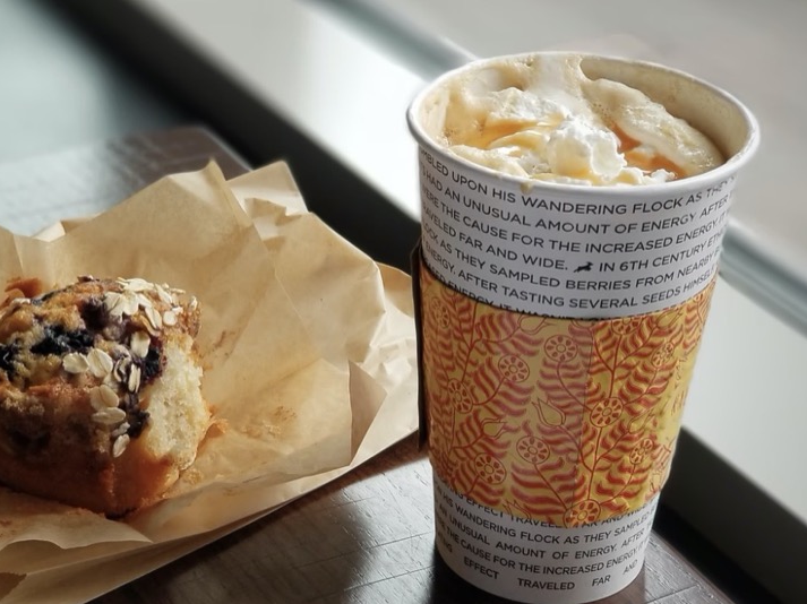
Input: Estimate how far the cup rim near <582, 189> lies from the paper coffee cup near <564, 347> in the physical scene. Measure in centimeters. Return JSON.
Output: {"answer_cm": 4.7}
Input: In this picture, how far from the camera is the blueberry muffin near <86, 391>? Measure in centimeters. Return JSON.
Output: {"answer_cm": 55.9}
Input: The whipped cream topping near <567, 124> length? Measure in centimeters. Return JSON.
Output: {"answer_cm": 7.5}
